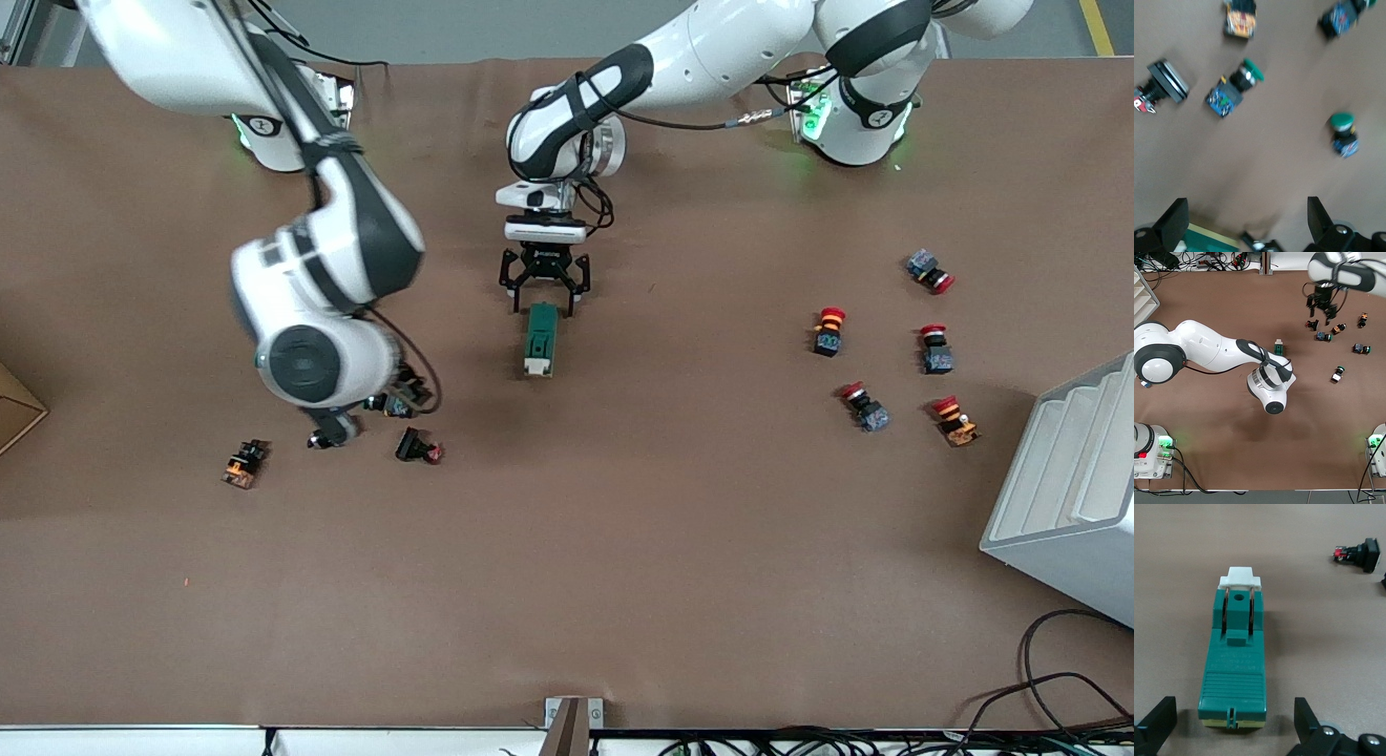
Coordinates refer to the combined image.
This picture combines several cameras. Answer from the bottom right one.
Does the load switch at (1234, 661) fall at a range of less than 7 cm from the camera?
No

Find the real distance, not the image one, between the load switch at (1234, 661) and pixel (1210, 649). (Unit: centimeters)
2.1 cm

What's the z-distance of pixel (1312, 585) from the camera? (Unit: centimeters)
28.5 cm

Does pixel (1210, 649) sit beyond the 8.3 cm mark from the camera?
Yes

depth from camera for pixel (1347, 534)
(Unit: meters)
0.425 m

